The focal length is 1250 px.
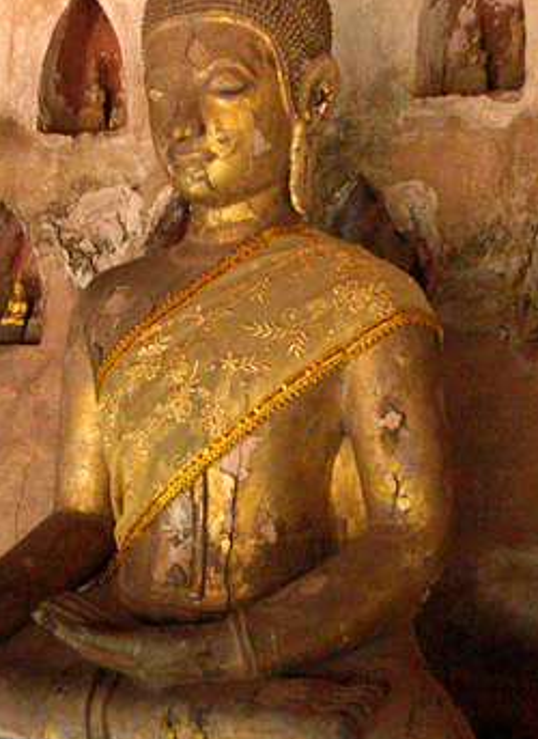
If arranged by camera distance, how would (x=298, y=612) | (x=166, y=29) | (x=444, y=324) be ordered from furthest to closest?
(x=444, y=324)
(x=166, y=29)
(x=298, y=612)

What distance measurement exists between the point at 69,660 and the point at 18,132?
186 centimetres

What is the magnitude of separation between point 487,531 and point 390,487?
819 mm

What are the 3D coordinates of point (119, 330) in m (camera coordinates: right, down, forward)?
(-0.32, -0.08, 2.62)

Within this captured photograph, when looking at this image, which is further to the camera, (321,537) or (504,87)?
(504,87)

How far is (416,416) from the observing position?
7.59ft

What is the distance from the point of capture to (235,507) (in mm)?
2364

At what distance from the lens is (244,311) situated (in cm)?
244

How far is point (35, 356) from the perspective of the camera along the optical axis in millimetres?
3504

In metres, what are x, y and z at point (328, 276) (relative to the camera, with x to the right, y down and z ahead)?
(0.11, -0.18, 2.43)

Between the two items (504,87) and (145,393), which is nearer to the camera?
(145,393)

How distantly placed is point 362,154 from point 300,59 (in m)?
0.65

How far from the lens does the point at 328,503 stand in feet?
7.99

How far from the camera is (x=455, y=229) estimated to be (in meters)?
3.09

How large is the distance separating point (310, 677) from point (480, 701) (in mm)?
743

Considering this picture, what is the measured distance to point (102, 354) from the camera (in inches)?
104

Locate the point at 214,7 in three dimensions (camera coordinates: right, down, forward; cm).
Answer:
(-11, -72, 251)

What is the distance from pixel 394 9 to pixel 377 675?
1.76 metres

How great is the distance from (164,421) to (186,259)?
0.42m

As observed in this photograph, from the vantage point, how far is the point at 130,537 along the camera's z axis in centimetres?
247

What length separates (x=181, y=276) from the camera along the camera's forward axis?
8.71 ft

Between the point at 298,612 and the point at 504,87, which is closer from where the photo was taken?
the point at 298,612

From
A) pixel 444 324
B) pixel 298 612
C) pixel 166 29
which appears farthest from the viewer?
pixel 444 324
